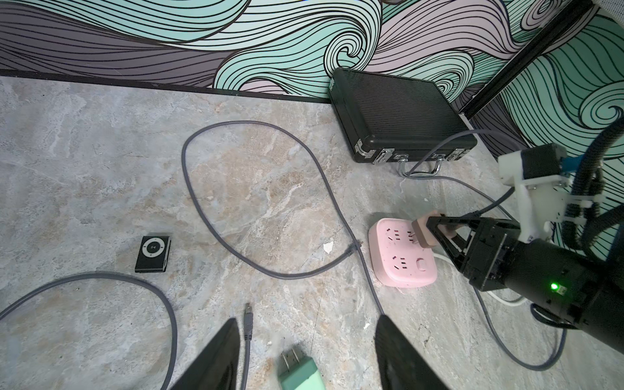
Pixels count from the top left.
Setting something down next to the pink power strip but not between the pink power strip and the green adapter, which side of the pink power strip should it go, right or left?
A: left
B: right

B: right

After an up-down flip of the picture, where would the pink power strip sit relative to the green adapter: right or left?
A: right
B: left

A: right

